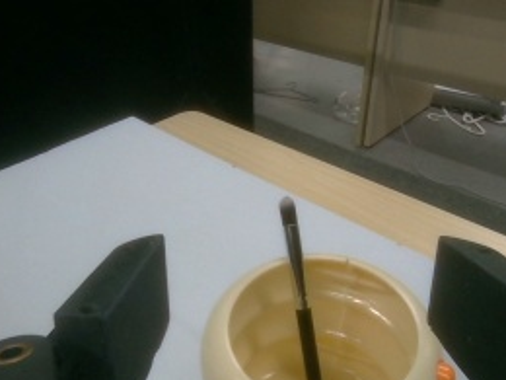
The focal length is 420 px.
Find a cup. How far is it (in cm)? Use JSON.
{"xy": [380, 347], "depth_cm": 22.1}
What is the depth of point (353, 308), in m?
0.22
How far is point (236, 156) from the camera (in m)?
0.51
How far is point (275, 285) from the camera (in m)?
0.21
